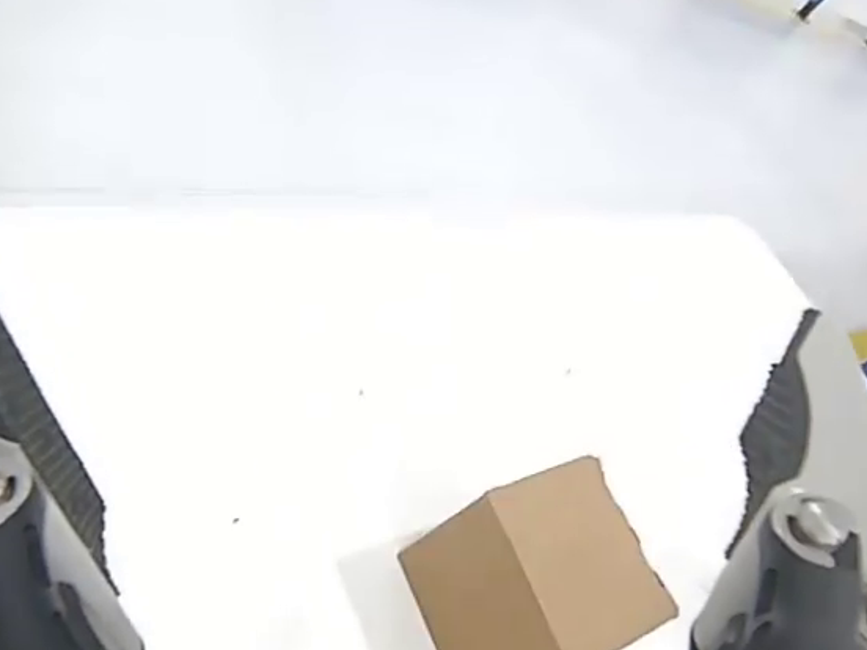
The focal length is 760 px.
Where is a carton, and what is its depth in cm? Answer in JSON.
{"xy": [536, 598], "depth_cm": 31.6}
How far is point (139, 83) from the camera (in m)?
1.53
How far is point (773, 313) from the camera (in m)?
0.76
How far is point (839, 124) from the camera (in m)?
4.04
